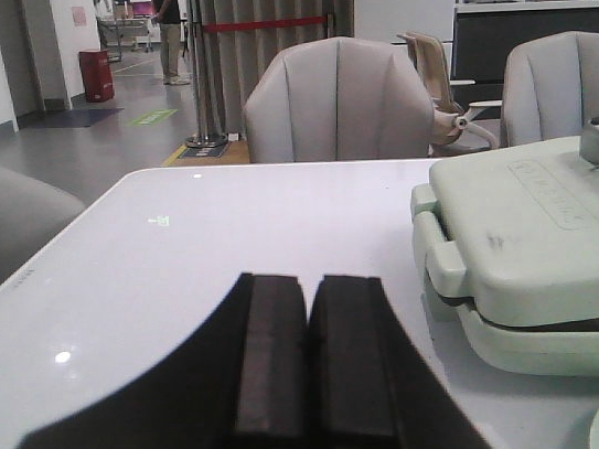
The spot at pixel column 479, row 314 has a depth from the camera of 0.377 meters.
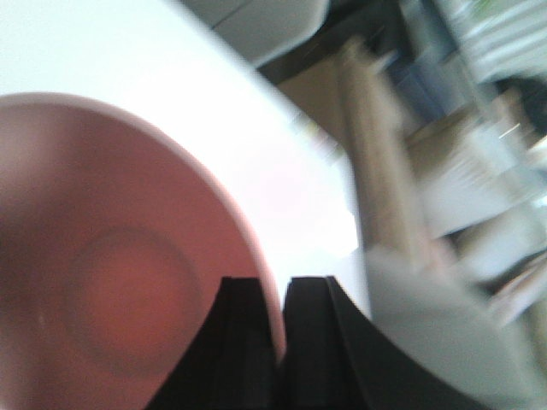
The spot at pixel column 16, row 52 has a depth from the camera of 0.363 meters.
